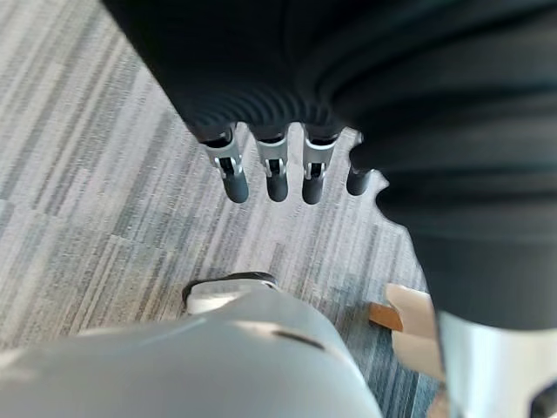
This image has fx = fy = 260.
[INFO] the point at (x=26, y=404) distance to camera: 12.8 centimeters
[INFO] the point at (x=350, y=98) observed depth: 6.5 centimeters
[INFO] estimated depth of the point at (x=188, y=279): 56.0 centimeters
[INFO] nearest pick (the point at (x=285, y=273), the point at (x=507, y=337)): the point at (x=507, y=337)
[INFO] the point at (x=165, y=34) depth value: 6.4 centimeters
